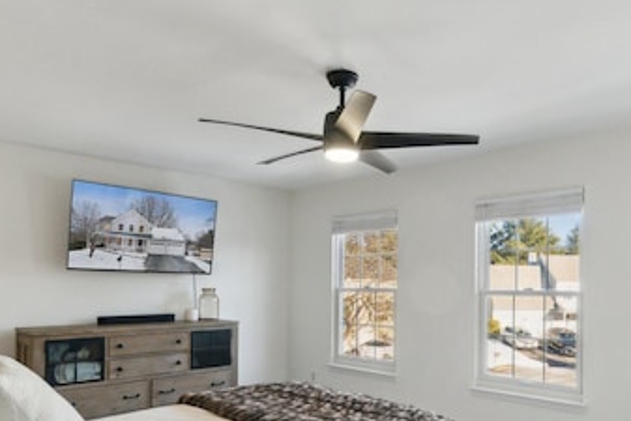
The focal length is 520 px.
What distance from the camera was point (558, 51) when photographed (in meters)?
2.37

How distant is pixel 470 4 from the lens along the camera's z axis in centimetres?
206

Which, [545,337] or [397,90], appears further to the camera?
[545,337]

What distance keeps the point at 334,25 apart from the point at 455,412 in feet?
10.4

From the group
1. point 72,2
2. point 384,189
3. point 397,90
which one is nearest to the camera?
point 72,2

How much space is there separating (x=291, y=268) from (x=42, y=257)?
7.64 ft

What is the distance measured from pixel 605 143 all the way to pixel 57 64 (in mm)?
3237

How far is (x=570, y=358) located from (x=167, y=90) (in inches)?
124

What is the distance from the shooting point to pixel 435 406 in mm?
4202

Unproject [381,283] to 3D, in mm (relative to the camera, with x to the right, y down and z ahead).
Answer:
(644, 709, 4939)

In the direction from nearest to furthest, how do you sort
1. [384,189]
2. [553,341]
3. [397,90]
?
[397,90], [553,341], [384,189]

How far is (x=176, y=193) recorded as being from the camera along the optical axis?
5.19m

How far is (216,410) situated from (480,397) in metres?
2.16

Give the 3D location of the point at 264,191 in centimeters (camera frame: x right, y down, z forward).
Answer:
(-49, -16, 581)

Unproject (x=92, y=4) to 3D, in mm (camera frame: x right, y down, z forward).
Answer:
(-827, -769, 2325)

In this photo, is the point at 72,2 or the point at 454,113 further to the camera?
the point at 454,113

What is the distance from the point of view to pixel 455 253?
4219 millimetres

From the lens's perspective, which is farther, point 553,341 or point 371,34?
point 553,341

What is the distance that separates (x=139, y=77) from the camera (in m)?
3.02

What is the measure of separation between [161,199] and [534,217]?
317cm

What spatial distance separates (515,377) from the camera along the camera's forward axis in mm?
3759

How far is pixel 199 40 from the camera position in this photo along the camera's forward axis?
2.54 m

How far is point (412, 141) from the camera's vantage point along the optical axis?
2609 mm
